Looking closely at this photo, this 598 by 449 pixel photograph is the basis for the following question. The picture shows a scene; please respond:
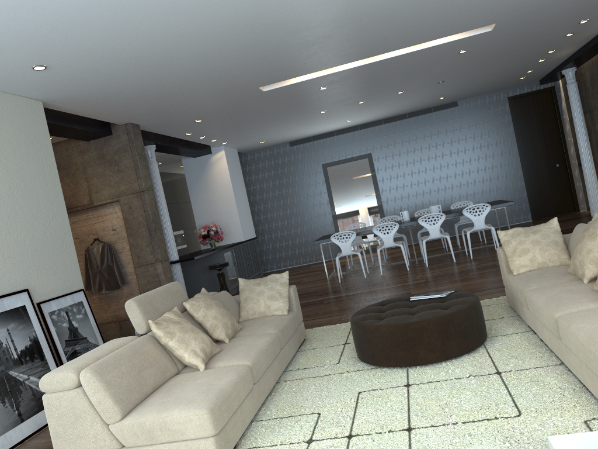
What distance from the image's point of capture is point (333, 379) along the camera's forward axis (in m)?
3.88

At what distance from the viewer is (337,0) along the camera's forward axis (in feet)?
14.6

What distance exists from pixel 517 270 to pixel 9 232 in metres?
4.46

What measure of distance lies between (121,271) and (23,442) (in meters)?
3.52

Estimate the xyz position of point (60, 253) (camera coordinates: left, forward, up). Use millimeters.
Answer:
(2404, 5219, -291)

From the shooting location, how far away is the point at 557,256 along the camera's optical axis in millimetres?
4348

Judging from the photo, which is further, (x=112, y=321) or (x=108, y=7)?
(x=112, y=321)

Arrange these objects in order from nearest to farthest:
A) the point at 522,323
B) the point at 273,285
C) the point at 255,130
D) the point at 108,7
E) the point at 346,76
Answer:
1. the point at 108,7
2. the point at 522,323
3. the point at 273,285
4. the point at 346,76
5. the point at 255,130

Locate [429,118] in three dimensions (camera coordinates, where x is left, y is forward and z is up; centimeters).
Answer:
(-299, 1186, 243)

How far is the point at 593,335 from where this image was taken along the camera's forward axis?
103 inches

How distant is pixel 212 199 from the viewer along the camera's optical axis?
436 inches

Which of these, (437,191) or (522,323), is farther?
(437,191)

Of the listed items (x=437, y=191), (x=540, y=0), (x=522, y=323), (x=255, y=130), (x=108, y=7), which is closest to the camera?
(x=108, y=7)

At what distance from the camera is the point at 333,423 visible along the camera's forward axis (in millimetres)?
3090

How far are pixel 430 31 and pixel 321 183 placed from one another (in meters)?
6.71

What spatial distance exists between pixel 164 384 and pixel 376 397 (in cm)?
138

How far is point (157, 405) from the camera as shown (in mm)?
2949

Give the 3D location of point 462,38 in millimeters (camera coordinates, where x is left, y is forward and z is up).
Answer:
(-2052, 6510, 2338)

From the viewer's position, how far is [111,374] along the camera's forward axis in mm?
2993

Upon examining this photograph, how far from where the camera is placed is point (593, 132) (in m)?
10.1

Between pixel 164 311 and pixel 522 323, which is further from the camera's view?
pixel 522 323

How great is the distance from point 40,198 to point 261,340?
2.75 metres

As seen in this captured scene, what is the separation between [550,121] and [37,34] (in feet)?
35.2
